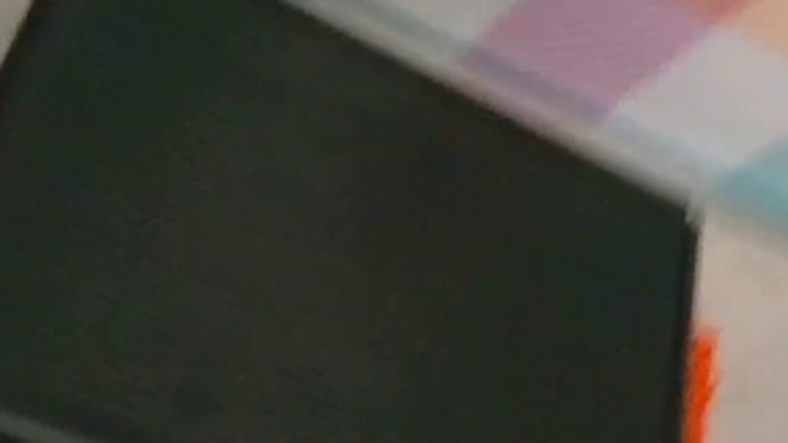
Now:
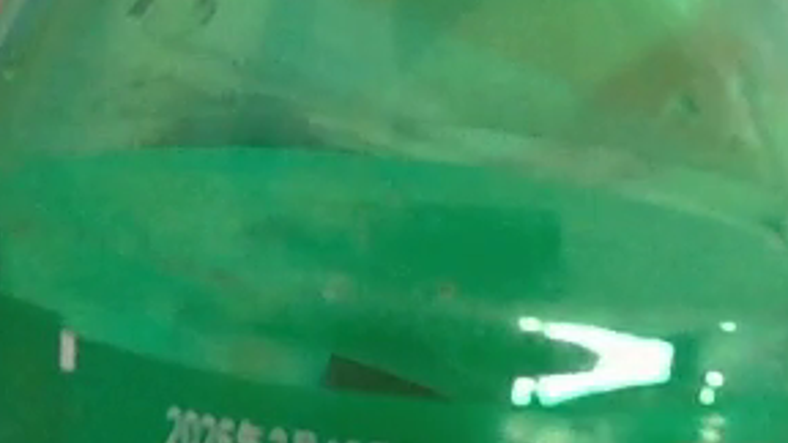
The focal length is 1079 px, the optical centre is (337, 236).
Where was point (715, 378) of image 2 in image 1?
out of view
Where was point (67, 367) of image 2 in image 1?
out of view
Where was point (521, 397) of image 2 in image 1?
out of view
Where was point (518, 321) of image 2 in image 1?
out of view
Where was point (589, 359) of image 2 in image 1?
out of view
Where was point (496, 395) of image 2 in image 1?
out of view
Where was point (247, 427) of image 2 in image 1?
out of view
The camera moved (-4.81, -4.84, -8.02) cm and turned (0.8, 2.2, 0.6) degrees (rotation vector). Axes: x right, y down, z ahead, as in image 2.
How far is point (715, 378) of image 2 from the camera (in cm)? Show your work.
Match in image 1: out of view, so can't triangulate
Depth by eye ≈ 5.2 cm
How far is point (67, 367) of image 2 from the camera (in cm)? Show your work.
Match in image 1: out of view, so can't triangulate
Depth by eye ≈ 5.4 cm
